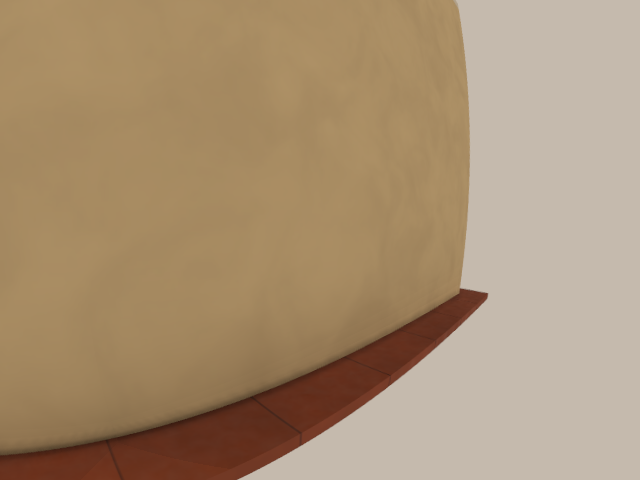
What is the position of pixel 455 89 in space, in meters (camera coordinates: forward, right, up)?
(1.891, 1.015, 1.128)

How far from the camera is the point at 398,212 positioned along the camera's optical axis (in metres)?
1.333

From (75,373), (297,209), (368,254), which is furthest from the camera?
(368,254)

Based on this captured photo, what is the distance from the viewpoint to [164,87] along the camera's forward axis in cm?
53.8

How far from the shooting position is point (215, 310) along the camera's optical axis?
2.314 ft

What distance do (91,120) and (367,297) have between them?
1.116 meters

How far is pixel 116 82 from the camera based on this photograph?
45.7 cm

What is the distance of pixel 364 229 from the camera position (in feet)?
3.747

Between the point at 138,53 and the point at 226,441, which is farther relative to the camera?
the point at 226,441

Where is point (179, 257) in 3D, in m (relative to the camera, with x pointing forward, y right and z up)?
(0.624, -0.317, -0.039)

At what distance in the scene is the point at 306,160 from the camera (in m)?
0.881

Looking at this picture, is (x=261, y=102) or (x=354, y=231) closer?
(x=261, y=102)

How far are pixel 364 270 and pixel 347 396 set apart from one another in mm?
499

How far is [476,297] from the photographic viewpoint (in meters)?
2.162

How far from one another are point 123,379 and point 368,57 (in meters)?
1.357

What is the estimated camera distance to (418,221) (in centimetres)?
150.7

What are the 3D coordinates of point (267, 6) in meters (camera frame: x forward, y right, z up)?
(0.687, -0.155, 0.689)

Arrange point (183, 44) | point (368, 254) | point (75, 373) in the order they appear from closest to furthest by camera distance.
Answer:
point (75, 373) < point (183, 44) < point (368, 254)

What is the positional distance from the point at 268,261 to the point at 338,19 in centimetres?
91.4

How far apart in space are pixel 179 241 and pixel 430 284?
5.001ft

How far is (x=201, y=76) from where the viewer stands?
1.960ft

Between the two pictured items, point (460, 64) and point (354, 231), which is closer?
point (354, 231)

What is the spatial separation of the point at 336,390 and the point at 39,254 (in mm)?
893
